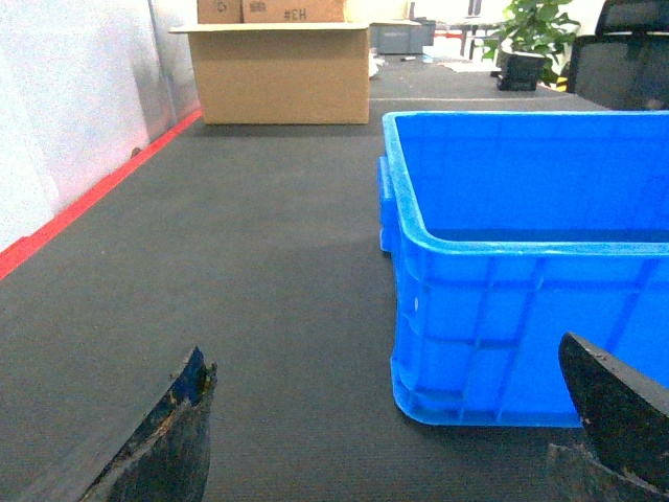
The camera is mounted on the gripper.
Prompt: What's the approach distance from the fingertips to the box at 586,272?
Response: 5.3 in

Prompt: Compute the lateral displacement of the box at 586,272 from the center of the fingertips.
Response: right by 5.3 in

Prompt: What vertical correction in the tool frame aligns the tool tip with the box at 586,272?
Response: down by 2.4 in

